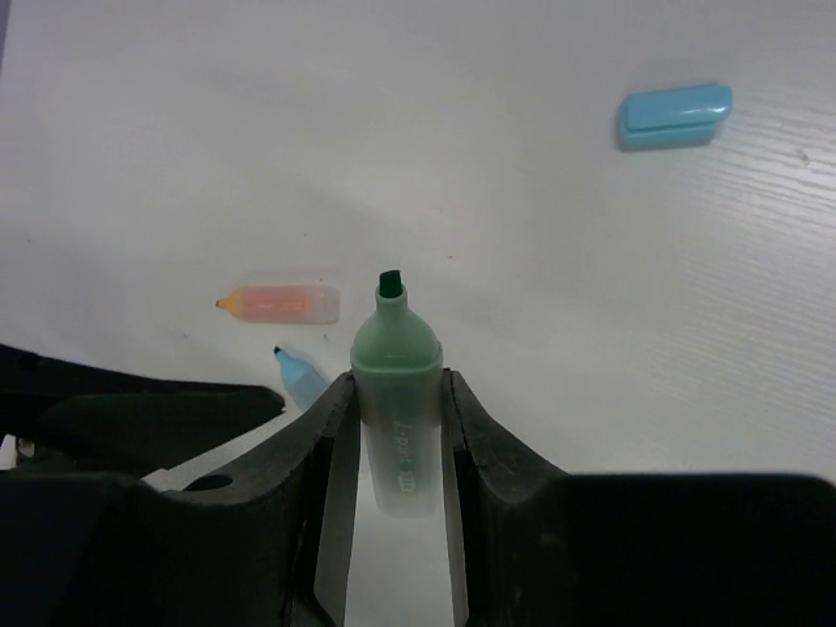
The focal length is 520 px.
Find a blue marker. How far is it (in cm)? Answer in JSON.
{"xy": [301, 375], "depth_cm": 32.6}
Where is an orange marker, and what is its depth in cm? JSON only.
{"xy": [278, 303], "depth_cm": 33.4}
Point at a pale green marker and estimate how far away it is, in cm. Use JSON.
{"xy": [396, 346], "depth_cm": 12.6}
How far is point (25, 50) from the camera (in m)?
0.48
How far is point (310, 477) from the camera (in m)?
0.08
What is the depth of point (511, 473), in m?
0.08
